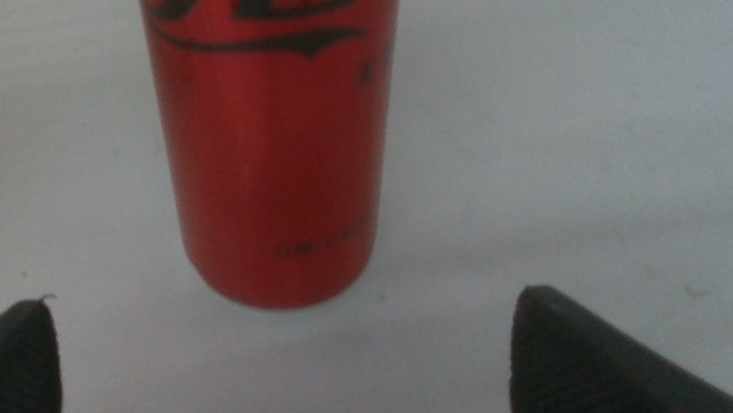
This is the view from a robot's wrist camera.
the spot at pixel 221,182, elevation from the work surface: 0.05 m
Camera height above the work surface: 0.17 m
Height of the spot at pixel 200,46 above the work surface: 0.09 m
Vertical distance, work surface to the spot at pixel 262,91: 0.08 m
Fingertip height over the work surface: 0.07 m
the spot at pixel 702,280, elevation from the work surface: 0.00 m
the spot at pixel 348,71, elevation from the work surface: 0.08 m
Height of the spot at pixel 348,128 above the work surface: 0.06 m
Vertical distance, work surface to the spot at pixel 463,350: 0.00 m
